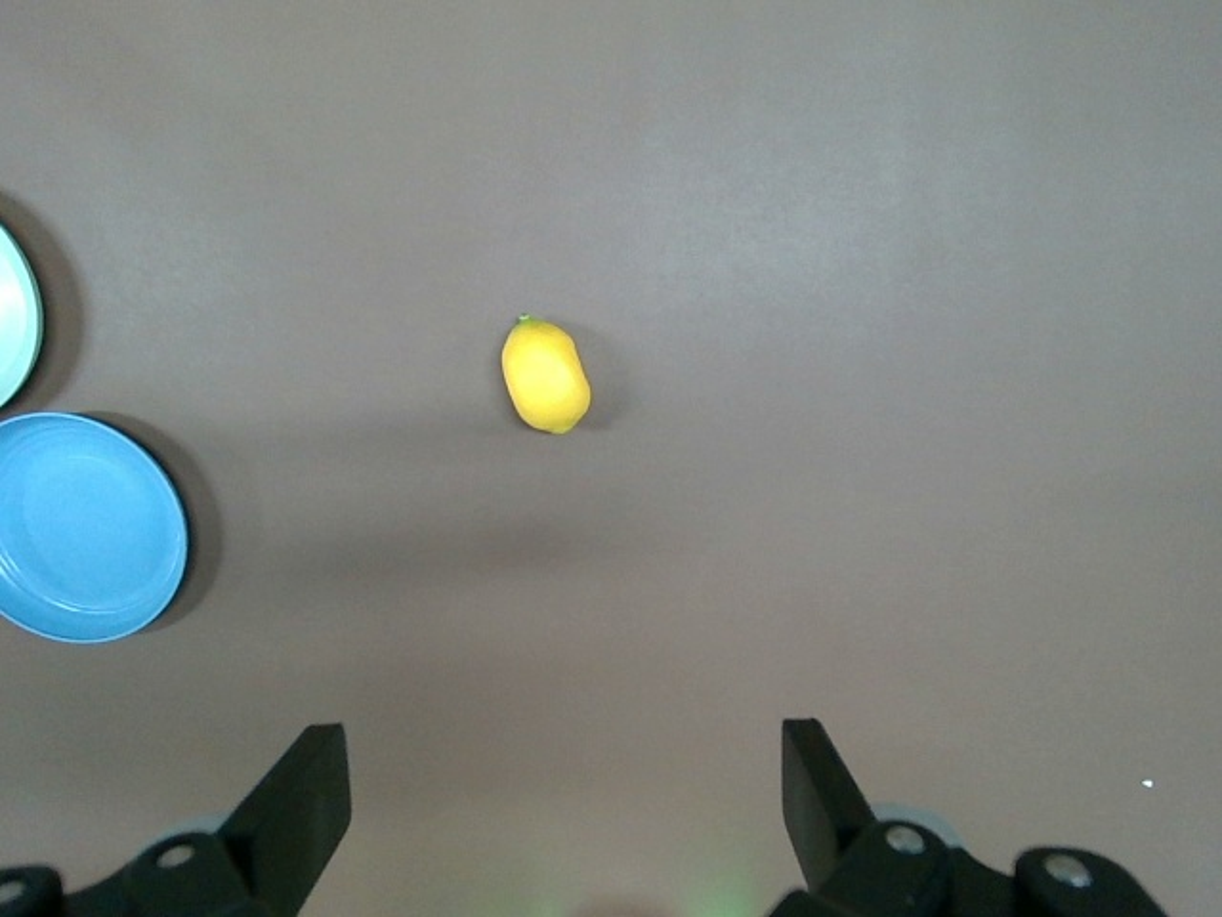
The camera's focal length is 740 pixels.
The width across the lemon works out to 5.7 centimetres.
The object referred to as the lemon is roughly 9.4 centimetres long.
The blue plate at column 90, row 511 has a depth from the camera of 61.4 centimetres.
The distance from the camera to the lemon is 53.6 centimetres.
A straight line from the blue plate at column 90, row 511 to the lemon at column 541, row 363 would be 41.0 centimetres long.
